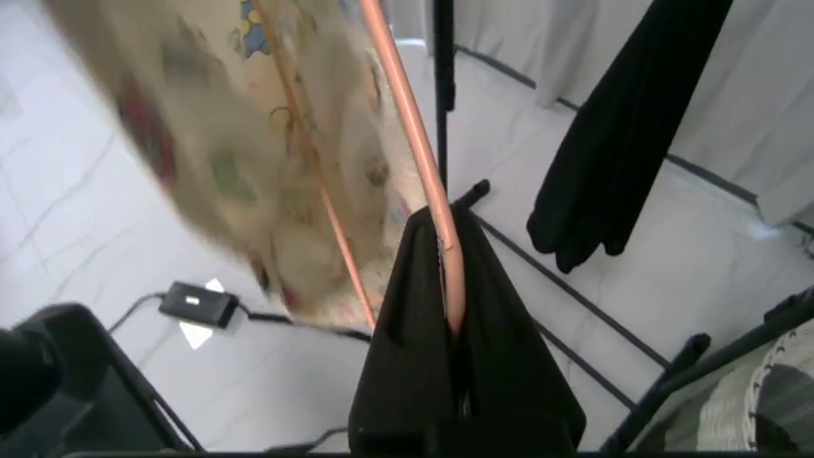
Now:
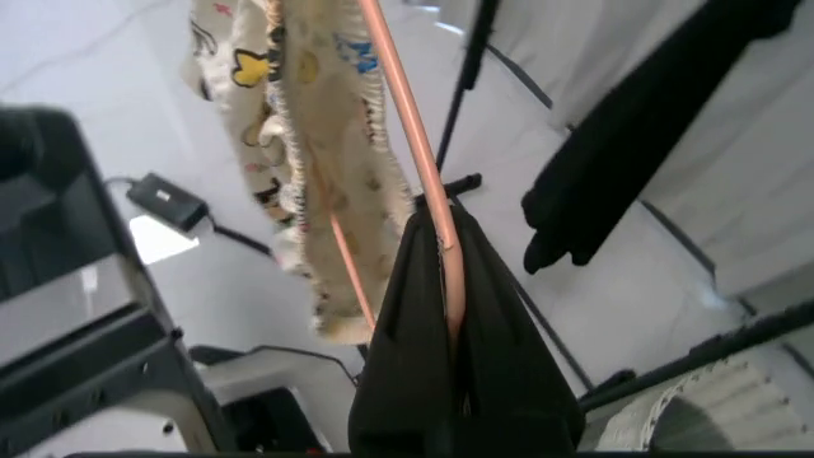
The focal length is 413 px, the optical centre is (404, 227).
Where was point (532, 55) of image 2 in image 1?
[500, 41]
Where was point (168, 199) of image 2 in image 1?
[198, 302]
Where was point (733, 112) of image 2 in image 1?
[724, 40]
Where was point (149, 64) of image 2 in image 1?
[142, 175]
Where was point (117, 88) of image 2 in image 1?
[120, 208]
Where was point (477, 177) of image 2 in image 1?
[484, 183]
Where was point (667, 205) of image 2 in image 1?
[684, 149]
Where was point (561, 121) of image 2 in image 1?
[549, 98]
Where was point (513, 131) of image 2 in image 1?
[505, 124]
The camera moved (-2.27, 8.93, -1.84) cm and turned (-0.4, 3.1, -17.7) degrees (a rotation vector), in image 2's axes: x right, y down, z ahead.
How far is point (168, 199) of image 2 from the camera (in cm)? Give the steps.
In image 1: (198, 302)
Lens distortion: small
Without the rotation = (198, 302) rotated by (0.4, -3.1, 17.7) degrees = (157, 230)
Parallax in y = 230 - 199 = 31 px
Pixels from centre = 230 - 227 = 3 px
Depth = (focal length × move down - pixels from centre × move ahead) / parallax = (413 × 8.93 - 3 × (-1.84)) / 31 = (3688.09 - (-5.52)) / 31 = 3693.61 / 31 = 119.1 cm
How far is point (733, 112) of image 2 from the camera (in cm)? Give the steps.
In image 1: (724, 40)
Lens distortion: small
Without the rotation = (724, 40) rotated by (0.4, -3.1, 17.7) degrees = (730, 143)
Parallax in y = 143 - 112 = 31 px
Pixels from centre = 143 - 227 = -84 px
Depth = (focal length × move down - pixels from centre × move ahead) / parallax = (413 × 8.93 - (-84) × (-1.84)) / 31 = (3688.09 - 154.56) / 31 = 3533.53 / 31 = 114.0 cm
